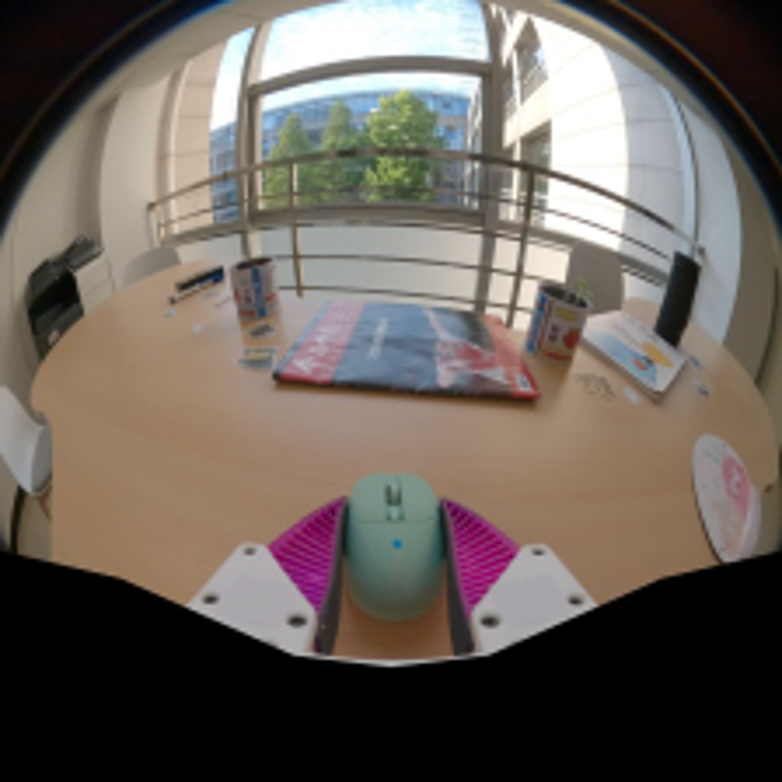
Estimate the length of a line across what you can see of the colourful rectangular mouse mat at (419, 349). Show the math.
Real span ≈ 26.6 cm
Edges: (297, 340), (513, 356)
Apparent span = √((513 − 297)² + (356 − 340)²) = 217 px
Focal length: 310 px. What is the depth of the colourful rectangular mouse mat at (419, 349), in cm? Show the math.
Distance = focal length × real span ÷ apparent span = 310 × 26.6 ÷ 217 = 38.0 cm
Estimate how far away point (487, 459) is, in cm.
23.8
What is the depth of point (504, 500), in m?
0.205
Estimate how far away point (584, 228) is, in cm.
129.9
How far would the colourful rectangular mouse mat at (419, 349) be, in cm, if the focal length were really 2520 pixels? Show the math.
Distance = focal length × real span ÷ apparent span = 2520 × 26.6 ÷ 217 = 308.9 cm
